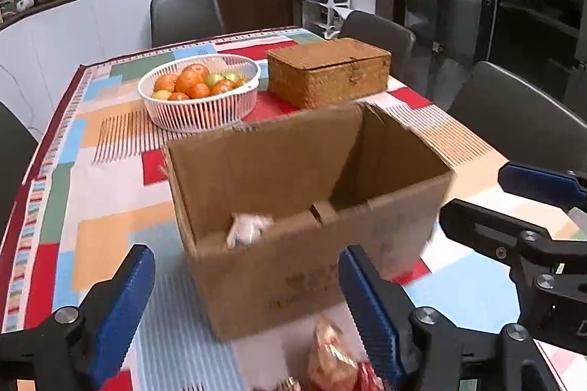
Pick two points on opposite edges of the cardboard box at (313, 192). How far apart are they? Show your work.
Physical size: about 19.8 cm
Opposite edges: (295, 112), (338, 301)
Apparent size = sqrt((338 - 295)^2 + (301 - 112)^2) = 194 px
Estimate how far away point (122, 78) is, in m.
0.93
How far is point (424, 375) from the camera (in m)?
0.06
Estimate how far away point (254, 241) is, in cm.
21.2
